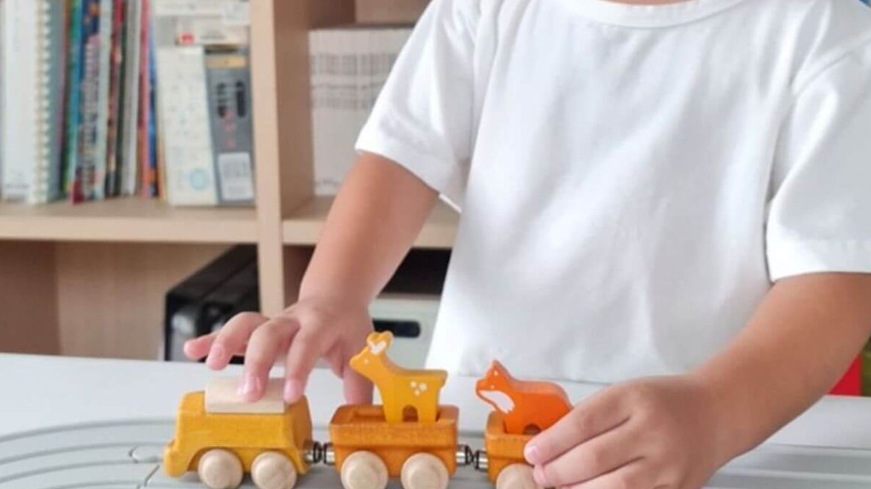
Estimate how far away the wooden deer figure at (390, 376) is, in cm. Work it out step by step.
Edge pixels: (350, 360), (437, 420)
Physical size ≈ 4.9 cm
Size in pixels = √((437 − 350)² + (420 − 360)²) = 106 px
Focal length ≈ 1200 px
Depth = focal length × physical size ÷ size in pixels = 1200 × 4.9 ÷ 106 = 55.5 cm
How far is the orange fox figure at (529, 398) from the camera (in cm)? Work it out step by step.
Edge pixels: (495, 361), (547, 429)
Physical size ≈ 3.9 cm
Size in pixels = √((547 − 495)² + (429 − 361)²) = 86 px
Depth = focal length × physical size ÷ size in pixels = 1200 × 3.9 ÷ 86 = 54.4 cm
